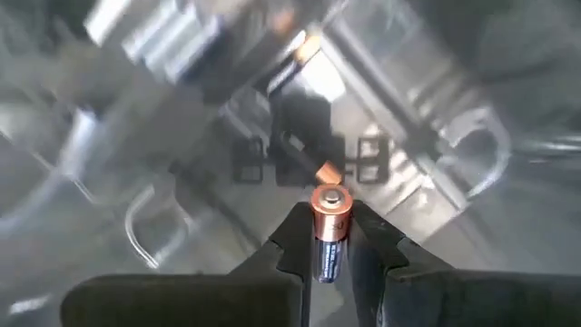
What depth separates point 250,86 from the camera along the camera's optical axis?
175 mm

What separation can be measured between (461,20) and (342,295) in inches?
7.40

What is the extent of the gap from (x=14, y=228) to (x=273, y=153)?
0.620 feet

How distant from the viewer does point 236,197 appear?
0.19 m

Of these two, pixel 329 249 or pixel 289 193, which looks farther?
pixel 289 193

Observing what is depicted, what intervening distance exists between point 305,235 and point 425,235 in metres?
0.14

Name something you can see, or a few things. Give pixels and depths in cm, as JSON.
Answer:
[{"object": "battery", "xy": [330, 226], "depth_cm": 9.4}]

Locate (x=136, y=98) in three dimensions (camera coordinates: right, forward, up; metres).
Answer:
(-0.095, 0.180, 0.041)

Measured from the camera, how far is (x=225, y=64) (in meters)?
0.17

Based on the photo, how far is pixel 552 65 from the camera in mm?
172

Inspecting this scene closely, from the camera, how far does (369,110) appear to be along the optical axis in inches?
7.09

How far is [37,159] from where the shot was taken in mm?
190

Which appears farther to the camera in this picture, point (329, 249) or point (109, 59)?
point (109, 59)

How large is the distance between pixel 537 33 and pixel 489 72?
3.3 cm

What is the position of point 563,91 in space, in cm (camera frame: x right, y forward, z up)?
(16.2, 17.4, 4.4)

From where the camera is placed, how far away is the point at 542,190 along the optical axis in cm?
18.4

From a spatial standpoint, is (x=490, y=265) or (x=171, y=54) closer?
(x=171, y=54)

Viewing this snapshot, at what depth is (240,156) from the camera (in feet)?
0.61
